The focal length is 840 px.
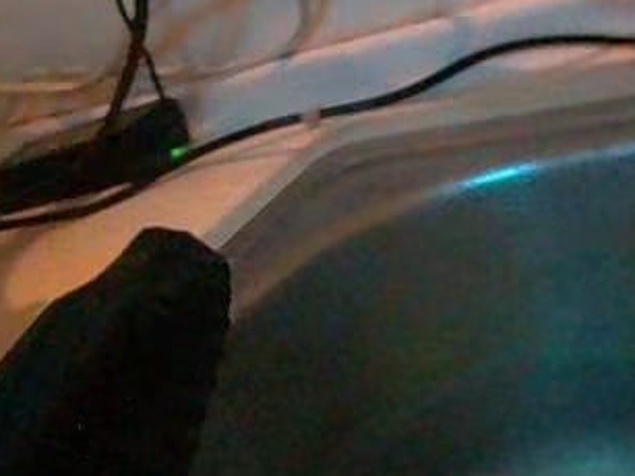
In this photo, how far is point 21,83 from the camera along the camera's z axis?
60.4cm

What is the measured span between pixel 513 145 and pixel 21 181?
34.9 cm

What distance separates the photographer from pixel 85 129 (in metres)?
0.569

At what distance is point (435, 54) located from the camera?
1.406 ft

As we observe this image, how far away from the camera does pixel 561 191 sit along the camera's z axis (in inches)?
12.58

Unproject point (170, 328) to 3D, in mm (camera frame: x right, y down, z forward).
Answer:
(-14, 9, 88)

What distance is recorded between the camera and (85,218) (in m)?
0.505

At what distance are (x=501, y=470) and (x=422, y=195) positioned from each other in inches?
5.15

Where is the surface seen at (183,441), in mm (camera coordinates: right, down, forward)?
(-13, 21, 88)

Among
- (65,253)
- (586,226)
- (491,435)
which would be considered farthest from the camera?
(65,253)

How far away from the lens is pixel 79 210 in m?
0.506

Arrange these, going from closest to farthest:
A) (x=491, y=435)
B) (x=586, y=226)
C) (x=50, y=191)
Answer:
(x=586, y=226)
(x=491, y=435)
(x=50, y=191)

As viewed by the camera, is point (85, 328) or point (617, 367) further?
point (617, 367)

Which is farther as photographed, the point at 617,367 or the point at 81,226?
the point at 81,226

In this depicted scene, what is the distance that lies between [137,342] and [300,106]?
41.1cm

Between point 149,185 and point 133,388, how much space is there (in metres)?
0.434

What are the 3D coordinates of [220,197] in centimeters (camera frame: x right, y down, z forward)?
(-4.8, -2.1, 43.9)

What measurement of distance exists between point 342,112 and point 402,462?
200 millimetres

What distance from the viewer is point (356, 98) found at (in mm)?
463

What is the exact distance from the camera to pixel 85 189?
541 millimetres

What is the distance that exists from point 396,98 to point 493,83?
5.9 cm

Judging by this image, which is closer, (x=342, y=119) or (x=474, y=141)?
(x=474, y=141)

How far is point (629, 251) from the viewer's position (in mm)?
314
